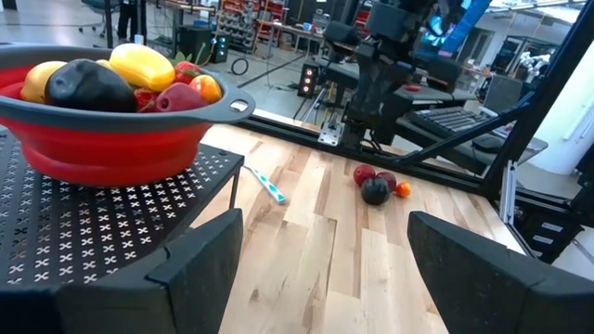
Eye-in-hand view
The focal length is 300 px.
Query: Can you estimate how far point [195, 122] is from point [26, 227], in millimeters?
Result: 126 mm
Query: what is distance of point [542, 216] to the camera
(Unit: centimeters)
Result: 63.8 cm
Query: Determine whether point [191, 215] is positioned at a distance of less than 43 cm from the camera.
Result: yes
